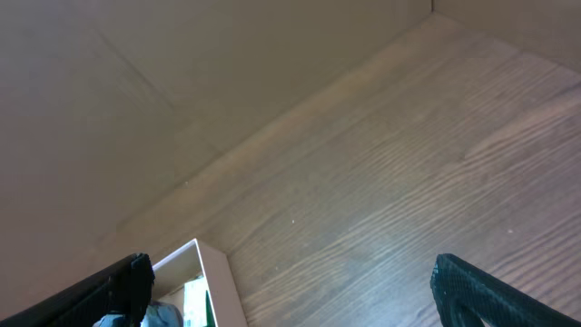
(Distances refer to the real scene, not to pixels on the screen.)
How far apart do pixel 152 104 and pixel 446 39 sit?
2.230 ft

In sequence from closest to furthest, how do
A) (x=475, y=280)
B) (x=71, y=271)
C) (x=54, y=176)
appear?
(x=475, y=280), (x=54, y=176), (x=71, y=271)

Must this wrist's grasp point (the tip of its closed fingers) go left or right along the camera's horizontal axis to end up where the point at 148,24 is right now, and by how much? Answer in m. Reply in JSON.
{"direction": "left", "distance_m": 0.245}

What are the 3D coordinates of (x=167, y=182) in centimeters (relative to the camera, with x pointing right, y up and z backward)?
(-31.8, -5.2, -77.6)

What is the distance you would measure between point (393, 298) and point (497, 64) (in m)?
0.506

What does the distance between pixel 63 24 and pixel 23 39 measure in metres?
0.064

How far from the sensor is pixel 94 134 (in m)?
0.611

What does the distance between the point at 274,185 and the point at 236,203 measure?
0.328ft

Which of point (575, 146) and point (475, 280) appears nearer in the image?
point (475, 280)

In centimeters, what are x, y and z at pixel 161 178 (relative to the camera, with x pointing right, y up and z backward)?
(-32.8, -4.2, -76.1)

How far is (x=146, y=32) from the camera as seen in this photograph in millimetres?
521

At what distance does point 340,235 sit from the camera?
538mm

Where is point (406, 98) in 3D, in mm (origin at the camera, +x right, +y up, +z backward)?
(259, 140, -643)

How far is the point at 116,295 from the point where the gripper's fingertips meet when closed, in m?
0.048

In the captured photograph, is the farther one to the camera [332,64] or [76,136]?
[332,64]

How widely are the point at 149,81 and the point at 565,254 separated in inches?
28.91

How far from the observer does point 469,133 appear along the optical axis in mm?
542

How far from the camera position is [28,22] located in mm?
448

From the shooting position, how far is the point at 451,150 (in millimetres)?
538

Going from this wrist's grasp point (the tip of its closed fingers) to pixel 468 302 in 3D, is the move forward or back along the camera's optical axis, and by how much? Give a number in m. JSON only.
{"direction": "back", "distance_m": 0.019}

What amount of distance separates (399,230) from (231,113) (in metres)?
0.453

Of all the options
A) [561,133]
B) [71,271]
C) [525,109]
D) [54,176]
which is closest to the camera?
[561,133]

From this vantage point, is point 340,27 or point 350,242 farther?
point 340,27

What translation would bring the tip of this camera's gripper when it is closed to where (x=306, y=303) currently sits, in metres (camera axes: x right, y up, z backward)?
(0.032, -0.206, -0.405)

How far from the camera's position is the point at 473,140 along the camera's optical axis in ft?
1.744

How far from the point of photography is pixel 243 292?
1.823 feet

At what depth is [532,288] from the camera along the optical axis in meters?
0.391
